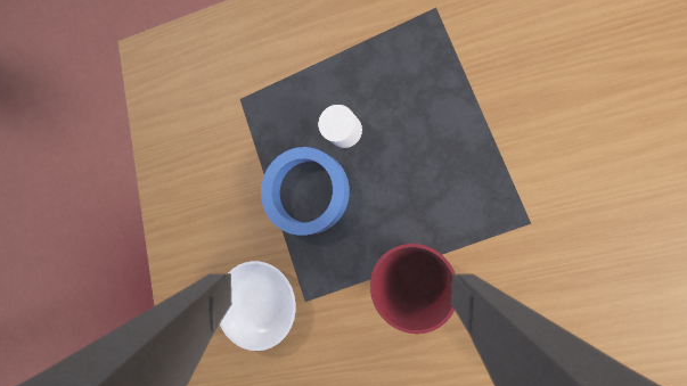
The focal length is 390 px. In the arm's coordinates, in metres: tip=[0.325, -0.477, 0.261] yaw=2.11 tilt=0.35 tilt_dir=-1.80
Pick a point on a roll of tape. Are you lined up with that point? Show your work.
Roll of tape: at (276, 181)
Spot straight below the gripper: (407, 244)
Error right in the image ≈ -0.166 m
Error up in the image ≈ 0.068 m
Image right, in the arm's axes = (cos(yaw), sin(yaw)) = (cos(2.11), sin(2.11)) = (-0.513, 0.858)
Image up, in the arm's axes = (-sin(yaw), cos(yaw)) = (-0.858, -0.513)
Move = error right × image right + error up × image up = -0.166 × (-0.513, 0.858) + 0.068 × (-0.858, -0.513) = (0.027, -0.177) m
Goal = tip + move = (0.325, -0.477) + (0.027, -0.177) = (0.352, -0.654) m
Length of the move = √(0.027² + (-0.177)²) = 0.179 m
Lined up (within 0.02 m)? 0.179 ≥ 0.02, so no
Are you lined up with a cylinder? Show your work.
Cylinder: at (340, 125)
Spot straight below the gripper: (407, 244)
Error right in the image ≈ -0.080 m
Error up in the image ≈ 0.127 m
Image right, in the arm's axes = (cos(yaw), sin(yaw)) = (cos(2.11), sin(2.11)) = (-0.513, 0.858)
Image up, in the arm's axes = (-sin(yaw), cos(yaw)) = (-0.858, -0.513)
Move = error right × image right + error up × image up = -0.080 × (-0.513, 0.858) + 0.127 × (-0.858, -0.513) = (-0.068, -0.134) m
Goal = tip + move = (0.325, -0.477) + (-0.068, -0.134) = (0.257, -0.611) m
Length of the move = √((-0.068)² + (-0.134)²) = 0.150 m
Lined up (within 0.02 m)? 0.150 ≥ 0.02, so no
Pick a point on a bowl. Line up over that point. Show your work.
Bowl: at (259, 306)
Spot straight below the gripper: (407, 244)
Error right in the image ≈ -0.189 m
Error up in the image ≈ -0.085 m
Image right, in the arm's axes = (cos(yaw), sin(yaw)) = (cos(2.11), sin(2.11)) = (-0.513, 0.858)
Image up, in the arm's axes = (-sin(yaw), cos(yaw)) = (-0.858, -0.513)
Move = error right × image right + error up × image up = -0.189 × (-0.513, 0.858) + (-0.085) × (-0.858, -0.513) = (0.170, -0.119) m
Goal = tip + move = (0.325, -0.477) + (0.170, -0.119) = (0.495, -0.596) m
Length of the move = √(0.170² + (-0.119)²) = 0.208 m
Lined up before the move (within 0.02 m)? 0.208 ≥ 0.02, so no
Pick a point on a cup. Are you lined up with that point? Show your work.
Cup: at (412, 288)
Spot straight below the gripper: (407, 244)
Error right in the image ≈ -0.003 m
Error up in the image ≈ -0.054 m
Image right, in the arm's axes = (cos(yaw), sin(yaw)) = (cos(2.11), sin(2.11)) = (-0.513, 0.858)
Image up, in the arm's axes = (-sin(yaw), cos(yaw)) = (-0.858, -0.513)
Move = error right × image right + error up × image up = -0.003 × (-0.513, 0.858) + (-0.054) × (-0.858, -0.513) = (0.048, 0.025) m
Goal = tip + move = (0.325, -0.477) + (0.048, 0.025) = (0.373, -0.452) m
Length of the move = √(0.048² + 0.025²) = 0.054 m
Lined up (within 0.02 m)? 0.054 ≥ 0.02, so no
